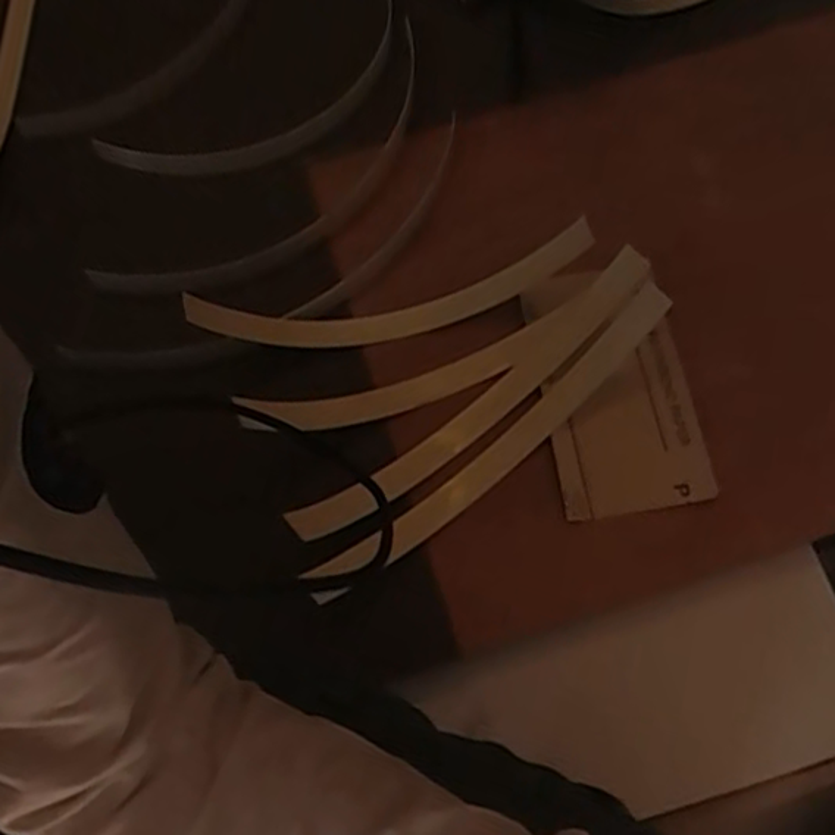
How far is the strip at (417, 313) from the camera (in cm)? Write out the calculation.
Opposite edges: (188, 321), (593, 244)
Real size ≈ 27.7 cm
Size in pixels = √((593 - 188)² + (321 - 244)²) = 412 px
Focal length ≈ 860 px
Depth = focal length × real size / size in pixels = 860 × 27.7 / 412 = 57.8 cm
